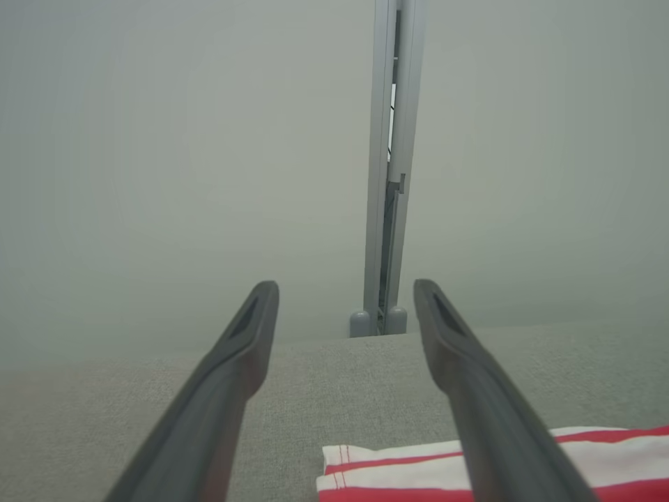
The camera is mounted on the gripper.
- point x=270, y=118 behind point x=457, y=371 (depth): 18 in
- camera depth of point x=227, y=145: 21 in
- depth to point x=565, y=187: 24 in
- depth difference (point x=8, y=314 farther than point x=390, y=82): 3 in
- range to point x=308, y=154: 22 in
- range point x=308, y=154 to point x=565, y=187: 19 in
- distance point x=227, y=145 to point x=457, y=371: 21 in
